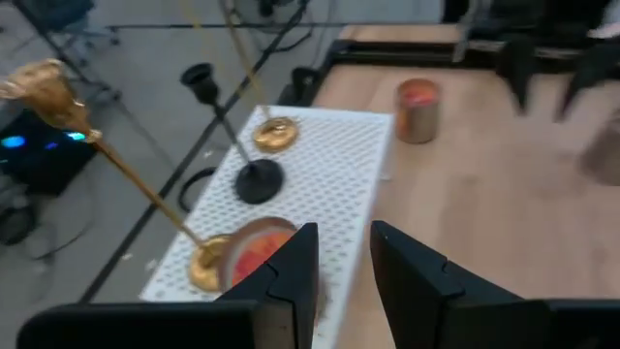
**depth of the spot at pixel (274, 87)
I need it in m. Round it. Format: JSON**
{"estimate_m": 2.2}

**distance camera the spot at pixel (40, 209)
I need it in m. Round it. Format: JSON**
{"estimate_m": 1.9}

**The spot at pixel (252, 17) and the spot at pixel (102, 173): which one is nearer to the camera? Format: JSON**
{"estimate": "spot at pixel (102, 173)"}

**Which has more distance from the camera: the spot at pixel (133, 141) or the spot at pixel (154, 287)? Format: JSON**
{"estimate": "spot at pixel (133, 141)"}

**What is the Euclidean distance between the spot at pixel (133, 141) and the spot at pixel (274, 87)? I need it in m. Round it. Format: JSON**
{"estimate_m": 1.0}

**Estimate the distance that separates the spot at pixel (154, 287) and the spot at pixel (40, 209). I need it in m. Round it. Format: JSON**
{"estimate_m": 2.2}

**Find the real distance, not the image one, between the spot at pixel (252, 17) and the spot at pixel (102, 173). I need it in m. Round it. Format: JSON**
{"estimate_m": 1.6}

